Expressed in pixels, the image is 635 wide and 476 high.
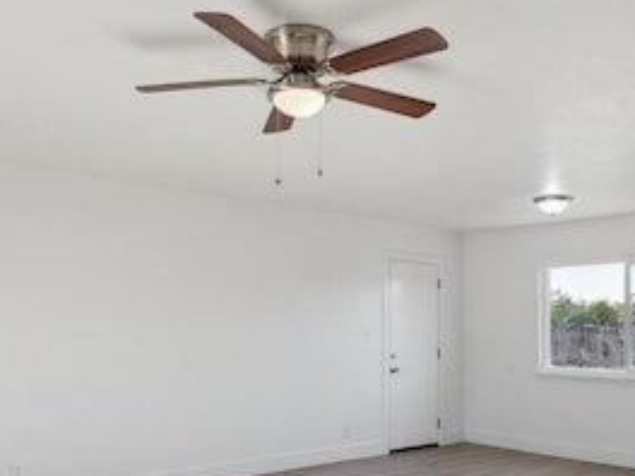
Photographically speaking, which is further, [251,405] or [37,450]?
[251,405]

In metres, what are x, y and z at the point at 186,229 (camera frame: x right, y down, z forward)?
(-1.16, -0.05, 6.13)

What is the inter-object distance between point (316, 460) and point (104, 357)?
2.47 meters

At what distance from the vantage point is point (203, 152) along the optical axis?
191 inches

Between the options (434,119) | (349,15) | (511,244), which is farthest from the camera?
(511,244)

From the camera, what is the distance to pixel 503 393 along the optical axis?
7.86 meters

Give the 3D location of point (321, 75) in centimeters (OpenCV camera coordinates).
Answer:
(2, -67, 296)

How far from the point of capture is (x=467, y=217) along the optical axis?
739 centimetres

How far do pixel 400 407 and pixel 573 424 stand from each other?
1.86 metres

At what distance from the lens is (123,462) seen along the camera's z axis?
18.0ft

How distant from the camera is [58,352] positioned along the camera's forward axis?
208 inches

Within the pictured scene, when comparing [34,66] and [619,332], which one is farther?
[619,332]

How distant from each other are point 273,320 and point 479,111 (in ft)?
11.1

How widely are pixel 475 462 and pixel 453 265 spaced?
8.17 ft

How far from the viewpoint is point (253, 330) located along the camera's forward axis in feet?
21.2

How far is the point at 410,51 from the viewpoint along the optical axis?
2.47 metres

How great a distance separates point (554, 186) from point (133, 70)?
3700 millimetres

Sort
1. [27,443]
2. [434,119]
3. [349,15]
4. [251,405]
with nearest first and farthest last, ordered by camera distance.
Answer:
[349,15] < [434,119] < [27,443] < [251,405]

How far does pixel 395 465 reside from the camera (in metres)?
6.72

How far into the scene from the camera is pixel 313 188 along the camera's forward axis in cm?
605

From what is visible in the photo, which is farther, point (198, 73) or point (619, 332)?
point (619, 332)

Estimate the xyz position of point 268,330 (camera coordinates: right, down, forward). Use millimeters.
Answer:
(-475, 916, 6577)

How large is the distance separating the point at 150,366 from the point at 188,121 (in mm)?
2488
